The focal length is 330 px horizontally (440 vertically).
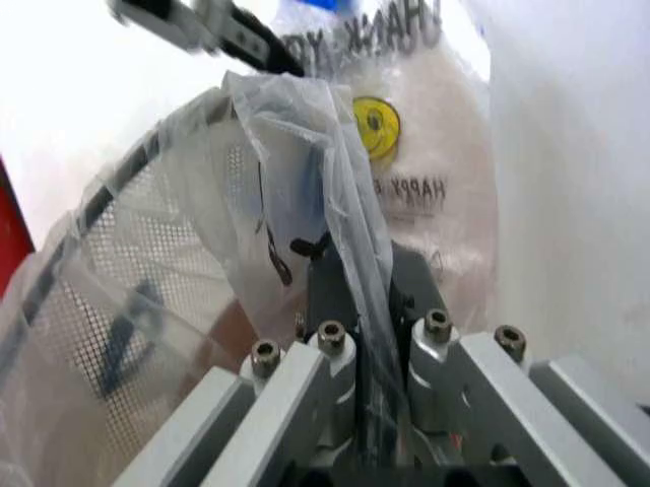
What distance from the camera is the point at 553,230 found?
41.6cm

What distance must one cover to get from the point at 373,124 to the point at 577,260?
29.1 cm

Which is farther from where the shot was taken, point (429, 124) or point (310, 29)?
point (310, 29)

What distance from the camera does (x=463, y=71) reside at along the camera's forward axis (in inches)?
12.31

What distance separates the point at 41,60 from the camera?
58.9 cm

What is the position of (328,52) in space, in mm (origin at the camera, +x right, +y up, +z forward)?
(8, 182, 415)

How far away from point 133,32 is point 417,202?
483mm

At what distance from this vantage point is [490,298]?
341 millimetres

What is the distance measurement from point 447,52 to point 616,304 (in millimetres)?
338

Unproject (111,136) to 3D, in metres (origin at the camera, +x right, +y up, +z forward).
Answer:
(-0.380, 0.147, 0.589)

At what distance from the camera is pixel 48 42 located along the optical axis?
1.876 ft

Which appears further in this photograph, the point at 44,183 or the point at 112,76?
the point at 44,183

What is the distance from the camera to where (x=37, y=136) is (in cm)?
64.6

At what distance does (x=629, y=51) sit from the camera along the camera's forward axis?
34.7 centimetres

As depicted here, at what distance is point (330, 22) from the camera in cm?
40.5

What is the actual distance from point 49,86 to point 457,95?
2.303ft

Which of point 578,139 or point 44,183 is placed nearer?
point 578,139
